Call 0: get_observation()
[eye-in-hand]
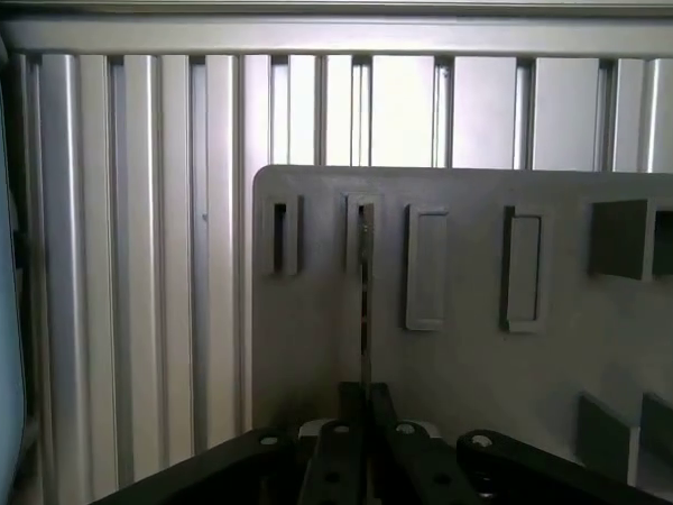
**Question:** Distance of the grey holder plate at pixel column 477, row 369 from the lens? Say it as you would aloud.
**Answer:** twenty-one centimetres

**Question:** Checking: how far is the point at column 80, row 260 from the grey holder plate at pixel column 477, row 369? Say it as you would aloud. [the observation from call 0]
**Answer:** twenty centimetres

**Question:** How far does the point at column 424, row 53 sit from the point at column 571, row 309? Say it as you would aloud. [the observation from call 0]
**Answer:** fourteen centimetres

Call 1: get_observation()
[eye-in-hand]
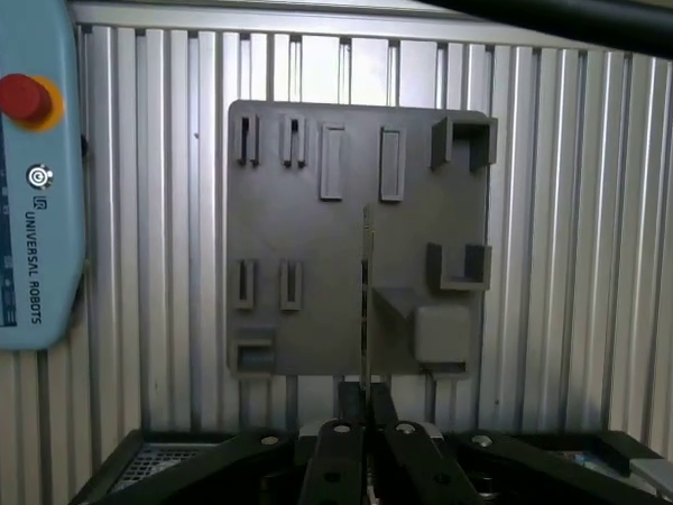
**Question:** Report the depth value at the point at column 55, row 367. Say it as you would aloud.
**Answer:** thirty-four centimetres

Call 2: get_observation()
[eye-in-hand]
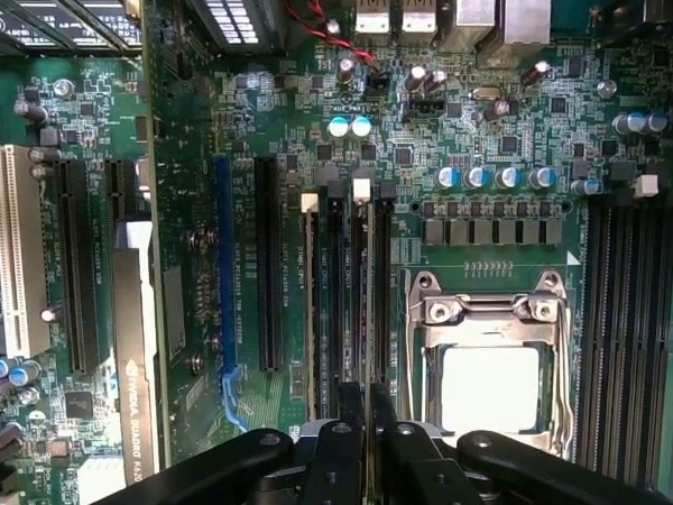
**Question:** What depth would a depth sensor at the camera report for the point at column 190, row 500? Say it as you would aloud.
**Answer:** eight centimetres

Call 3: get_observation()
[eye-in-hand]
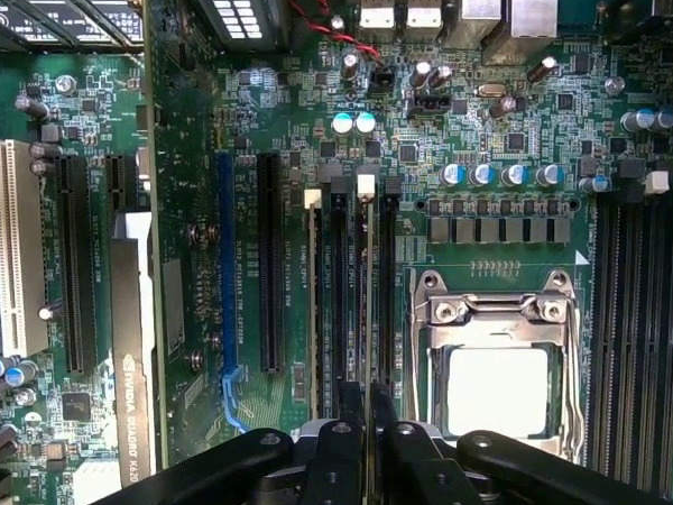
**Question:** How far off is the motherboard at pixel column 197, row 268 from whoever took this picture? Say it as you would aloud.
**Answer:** fifteen centimetres

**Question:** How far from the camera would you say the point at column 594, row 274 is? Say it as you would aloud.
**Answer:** nineteen centimetres

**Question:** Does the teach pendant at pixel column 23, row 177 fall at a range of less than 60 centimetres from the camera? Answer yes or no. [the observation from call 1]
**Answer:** yes

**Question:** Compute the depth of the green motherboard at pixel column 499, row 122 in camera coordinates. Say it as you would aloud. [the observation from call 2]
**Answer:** nineteen centimetres

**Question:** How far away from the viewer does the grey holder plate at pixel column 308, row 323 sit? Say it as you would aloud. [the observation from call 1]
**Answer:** thirty-six centimetres

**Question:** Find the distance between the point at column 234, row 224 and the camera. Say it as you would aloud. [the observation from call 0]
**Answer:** twenty-two centimetres

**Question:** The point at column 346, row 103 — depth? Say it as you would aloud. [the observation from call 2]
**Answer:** nineteen centimetres

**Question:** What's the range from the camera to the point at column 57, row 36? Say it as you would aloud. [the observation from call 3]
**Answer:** seventeen centimetres

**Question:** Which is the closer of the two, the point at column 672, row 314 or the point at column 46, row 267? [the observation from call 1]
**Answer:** the point at column 46, row 267

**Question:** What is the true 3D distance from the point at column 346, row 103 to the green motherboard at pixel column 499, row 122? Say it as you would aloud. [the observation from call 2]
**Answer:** seven centimetres

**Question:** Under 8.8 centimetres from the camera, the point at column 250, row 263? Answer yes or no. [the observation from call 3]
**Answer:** no

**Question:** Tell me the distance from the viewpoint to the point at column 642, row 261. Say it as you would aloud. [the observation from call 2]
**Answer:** nineteen centimetres

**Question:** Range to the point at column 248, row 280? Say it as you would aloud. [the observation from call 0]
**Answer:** twenty-two centimetres

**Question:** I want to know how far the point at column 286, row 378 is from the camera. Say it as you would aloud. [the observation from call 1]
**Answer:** thirty-seven centimetres

